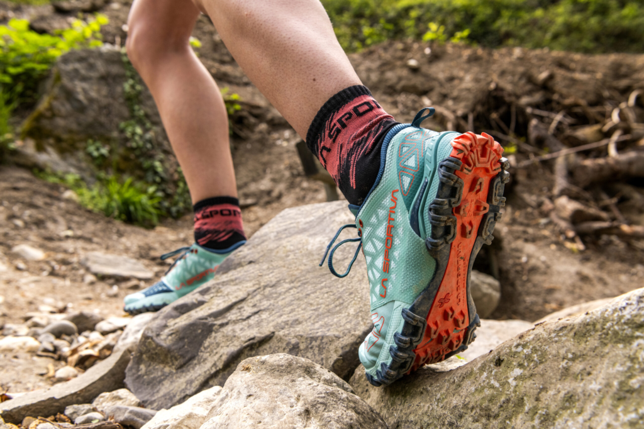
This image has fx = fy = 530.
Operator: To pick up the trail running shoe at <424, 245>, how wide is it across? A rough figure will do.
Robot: 119 mm.
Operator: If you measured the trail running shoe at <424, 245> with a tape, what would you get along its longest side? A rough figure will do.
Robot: 235 mm.
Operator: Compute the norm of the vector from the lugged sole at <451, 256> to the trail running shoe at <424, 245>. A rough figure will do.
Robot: 25 mm.
